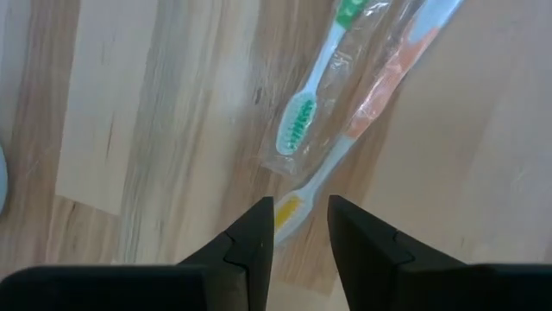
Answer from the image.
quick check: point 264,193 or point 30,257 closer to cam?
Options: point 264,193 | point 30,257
point 264,193
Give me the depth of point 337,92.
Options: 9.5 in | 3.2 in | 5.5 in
5.5 in
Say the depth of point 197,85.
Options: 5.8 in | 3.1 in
5.8 in
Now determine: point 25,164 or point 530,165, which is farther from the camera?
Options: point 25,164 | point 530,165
point 25,164
